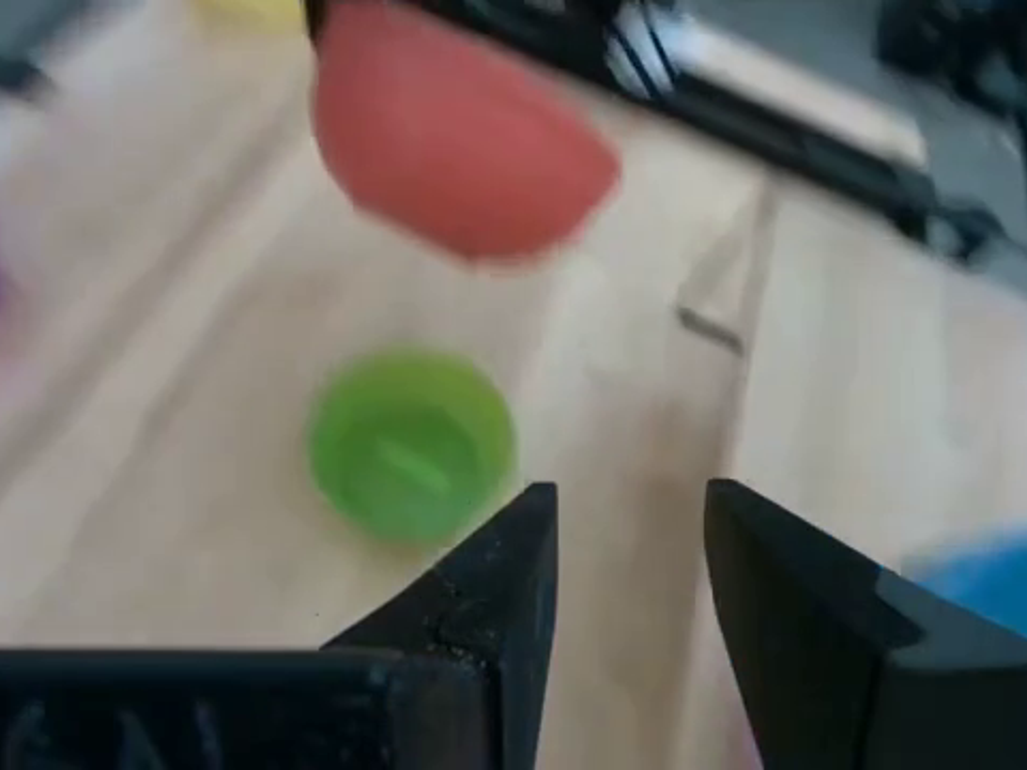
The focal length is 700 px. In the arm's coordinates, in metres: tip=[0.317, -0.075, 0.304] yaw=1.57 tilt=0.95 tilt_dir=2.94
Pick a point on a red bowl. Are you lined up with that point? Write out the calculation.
Red bowl: pixel (454, 137)
Where the gripper would land, going straight down: (417, 732)
Error right in the picture ~ -0.029 m (measured in the arm's xy plane; from this camera angle, the point appears right of the landing spot)
Error up in the picture ~ 0.187 m
Picture right, in the arm's axes = (cos(yaw), sin(yaw)) = (cos(1.57), sin(1.57)) = (0.001, 1.000)
Picture up, in the arm's axes = (-sin(yaw), cos(yaw)) = (-1.000, 0.001)
Move = error right * picture right + error up * picture up = -0.029 * (0.001, 1.000) + 0.187 * (-1.000, 0.001) = (-0.187, -0.029) m
Goal = tip + move = (0.317, -0.075) + (-0.187, -0.029) = (0.130, -0.104) m
Distance to move = sqrt((-0.187)**2 + (-0.029)**2) = 0.189 m
Lined up (within 0.02 m)? 0.189 >= 0.02, so no
